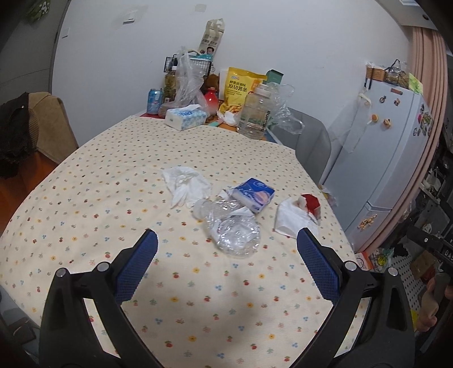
From the point of view of a person staring straight into this camera, is the fridge located at (367, 180) toward their left or right? Return JSON. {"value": "left"}
Suppose the fridge located at (367, 180) gets nudged to the left in the picture; would it end up more centred? Return JSON. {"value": "yes"}
